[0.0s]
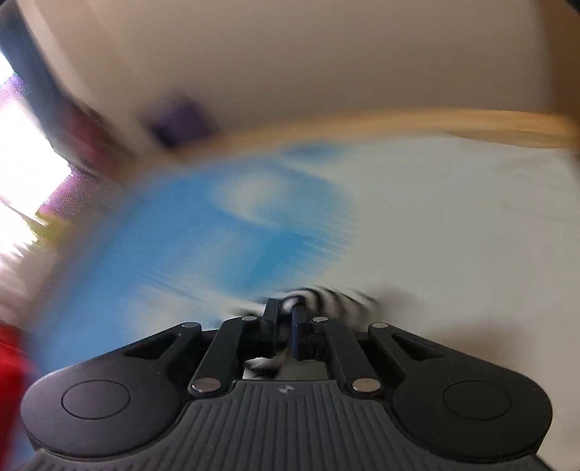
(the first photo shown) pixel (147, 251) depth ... 60 centimetres
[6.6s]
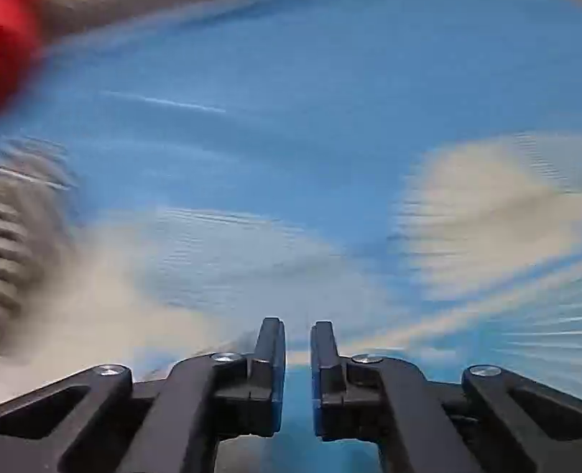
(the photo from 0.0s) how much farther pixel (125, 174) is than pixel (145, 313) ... 66 centimetres
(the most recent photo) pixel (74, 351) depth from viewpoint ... 32 centimetres
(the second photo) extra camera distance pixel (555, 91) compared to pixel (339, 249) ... 14 centimetres
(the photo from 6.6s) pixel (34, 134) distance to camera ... 55 centimetres
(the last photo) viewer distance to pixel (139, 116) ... 55 centimetres
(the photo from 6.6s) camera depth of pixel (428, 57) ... 59 centimetres
